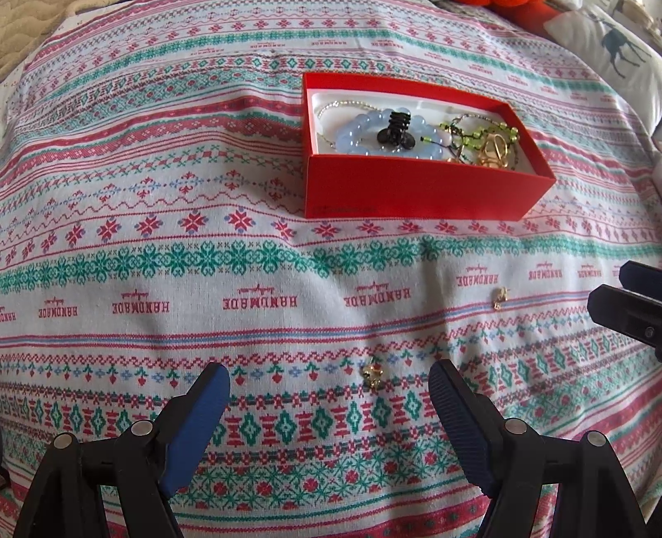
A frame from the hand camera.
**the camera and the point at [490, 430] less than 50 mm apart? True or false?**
False.

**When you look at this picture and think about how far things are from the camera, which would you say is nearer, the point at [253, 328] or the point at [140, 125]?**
The point at [253, 328].

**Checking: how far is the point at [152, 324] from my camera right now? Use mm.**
149 mm.

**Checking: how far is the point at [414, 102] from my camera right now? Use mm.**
207 mm.

